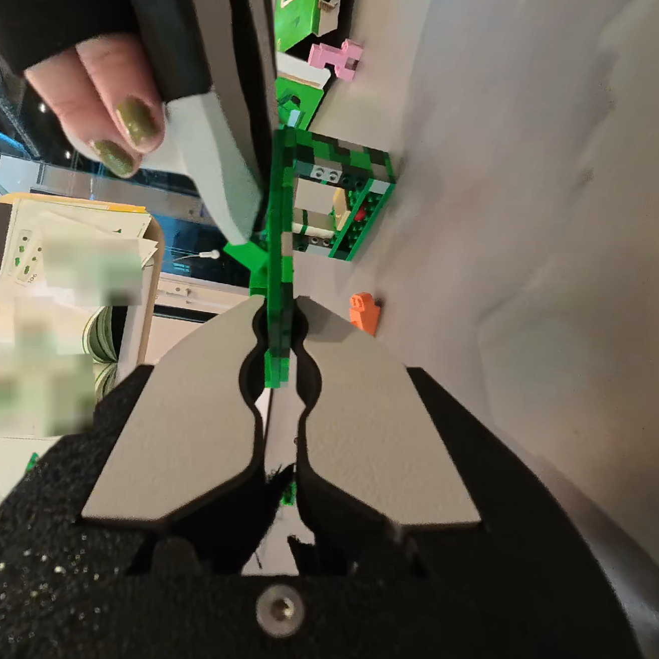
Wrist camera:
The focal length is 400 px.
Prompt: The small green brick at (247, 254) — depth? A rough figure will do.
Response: Measured from the camera, the small green brick at (247, 254) is 16 cm away.

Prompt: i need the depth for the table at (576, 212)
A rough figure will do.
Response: The scene depth at the table at (576, 212) is 12 cm.

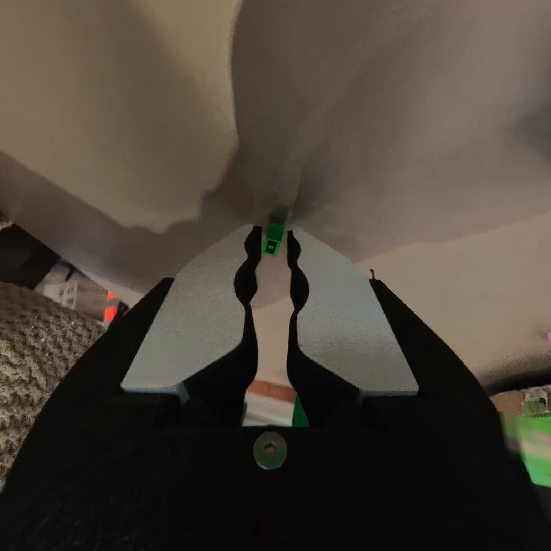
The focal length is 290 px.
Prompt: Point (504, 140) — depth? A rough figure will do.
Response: Measured from the camera, point (504, 140) is 8 cm away.

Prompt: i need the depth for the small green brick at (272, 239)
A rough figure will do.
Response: The scene depth at the small green brick at (272, 239) is 14 cm.

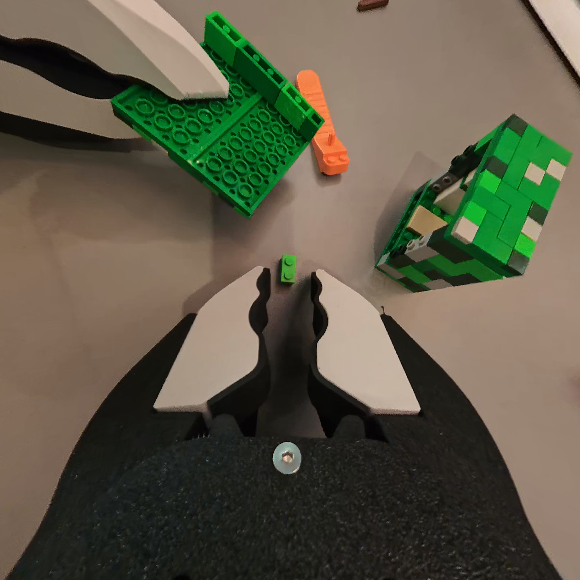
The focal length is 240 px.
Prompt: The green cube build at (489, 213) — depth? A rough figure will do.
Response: Measured from the camera, the green cube build at (489, 213) is 10 cm away.

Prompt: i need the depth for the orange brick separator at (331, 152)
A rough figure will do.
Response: The scene depth at the orange brick separator at (331, 152) is 15 cm.

